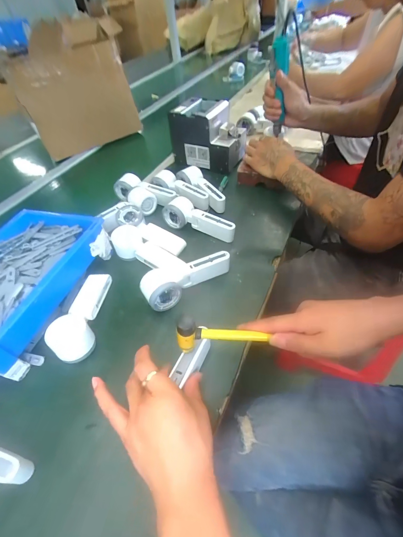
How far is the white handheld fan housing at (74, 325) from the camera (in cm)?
44.5
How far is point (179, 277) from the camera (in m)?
0.434
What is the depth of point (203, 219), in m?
0.541
